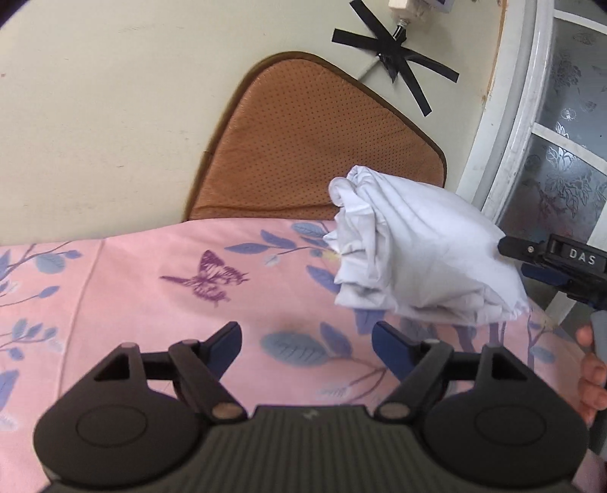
### Does pixel (276, 171) appear deeper in the image than pixel (395, 287)? Yes or no?
yes

### Pixel (239, 125) is how far from the camera, in cm? Roughly is fine.
26 centimeters

### Can you estimate how far pixel (200, 285) is from pixel (205, 438), in cm? Roughly is fine.
19 centimeters

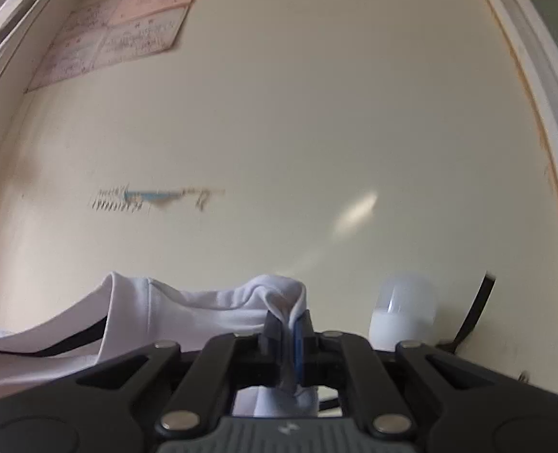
### Does pixel (158, 48) appear deeper in the image than pixel (327, 247)? Yes or no?
yes

### Pixel (523, 342) is how far from the camera, in cm? Roughly is fine.
44 centimeters

### Can you estimate how far pixel (523, 342) is from pixel (158, 48), in cm? Roughly is fine.
98 centimeters

